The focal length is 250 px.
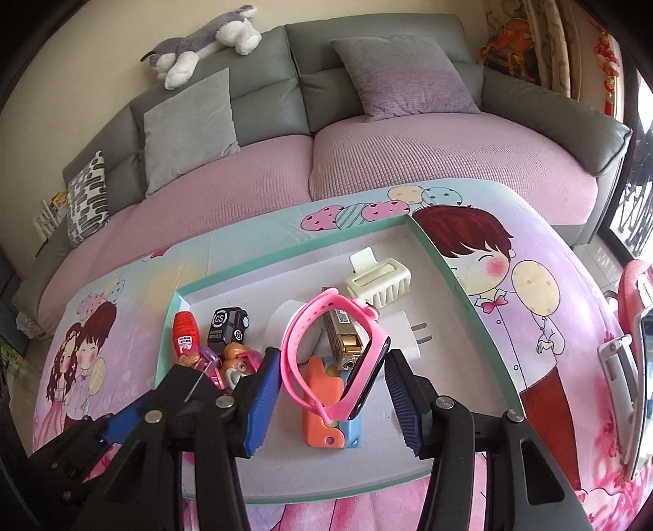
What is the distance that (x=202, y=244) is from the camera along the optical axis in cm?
37.0

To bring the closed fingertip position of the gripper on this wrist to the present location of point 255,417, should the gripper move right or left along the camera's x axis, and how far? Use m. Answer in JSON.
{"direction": "left", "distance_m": 0.027}

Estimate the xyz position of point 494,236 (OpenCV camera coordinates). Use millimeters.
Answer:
(187, -60, 239)

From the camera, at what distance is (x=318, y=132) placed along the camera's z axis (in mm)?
786

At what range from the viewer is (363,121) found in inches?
25.08

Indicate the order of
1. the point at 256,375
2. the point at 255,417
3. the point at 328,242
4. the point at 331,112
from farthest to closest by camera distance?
the point at 331,112 > the point at 328,242 > the point at 256,375 > the point at 255,417

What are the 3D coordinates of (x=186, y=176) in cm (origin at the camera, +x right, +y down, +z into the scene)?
(-47.9, -37.1, 67.2)

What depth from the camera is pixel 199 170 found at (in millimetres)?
668

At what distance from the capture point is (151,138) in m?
0.63

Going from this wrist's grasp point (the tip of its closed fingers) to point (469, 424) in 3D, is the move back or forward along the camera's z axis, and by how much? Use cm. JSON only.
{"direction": "back", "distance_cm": 6.7}

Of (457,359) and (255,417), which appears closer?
(255,417)

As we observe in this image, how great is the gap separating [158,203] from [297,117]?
1.842 feet

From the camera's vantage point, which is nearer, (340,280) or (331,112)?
(340,280)

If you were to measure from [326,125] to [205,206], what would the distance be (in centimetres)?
56.2

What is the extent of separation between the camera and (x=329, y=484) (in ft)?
0.47

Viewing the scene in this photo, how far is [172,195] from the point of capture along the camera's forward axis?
59.7 centimetres

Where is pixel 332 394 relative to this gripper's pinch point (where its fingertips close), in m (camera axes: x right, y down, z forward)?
(0.000, 0.037, 0.035)

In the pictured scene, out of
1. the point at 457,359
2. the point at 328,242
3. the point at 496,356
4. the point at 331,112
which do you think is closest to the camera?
the point at 496,356

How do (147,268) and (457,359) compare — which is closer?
(457,359)

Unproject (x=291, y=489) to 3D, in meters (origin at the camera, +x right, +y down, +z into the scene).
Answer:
(-0.030, 0.151, 0.143)

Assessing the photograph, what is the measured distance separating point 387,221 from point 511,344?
0.574 ft

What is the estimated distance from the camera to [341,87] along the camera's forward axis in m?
0.66

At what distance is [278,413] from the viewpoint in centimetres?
18.4

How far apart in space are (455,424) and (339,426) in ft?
0.35

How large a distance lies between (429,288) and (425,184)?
0.670 feet

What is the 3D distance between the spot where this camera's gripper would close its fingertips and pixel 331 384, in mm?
51

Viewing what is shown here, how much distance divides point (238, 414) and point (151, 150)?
3.301 feet
